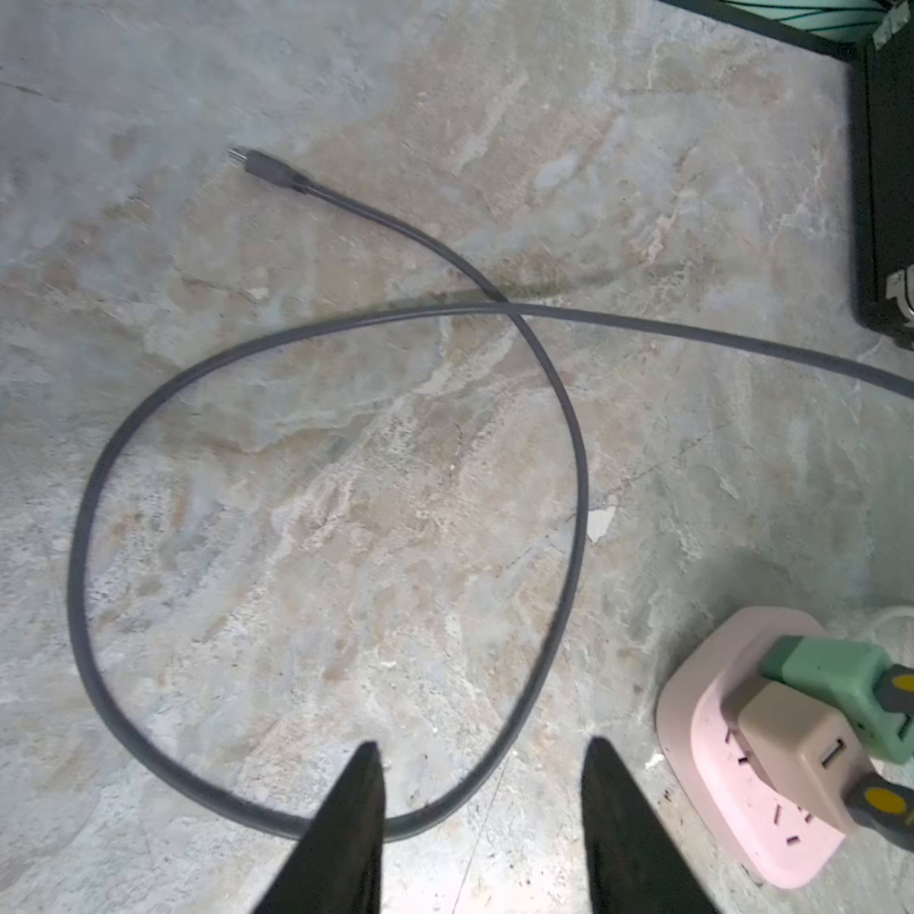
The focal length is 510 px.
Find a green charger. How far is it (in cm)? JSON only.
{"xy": [835, 671], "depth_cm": 21.1}
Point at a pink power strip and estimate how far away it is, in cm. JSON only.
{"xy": [769, 832], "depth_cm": 24.1}
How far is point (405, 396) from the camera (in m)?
0.25
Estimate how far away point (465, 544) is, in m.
0.24
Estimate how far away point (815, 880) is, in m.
0.27
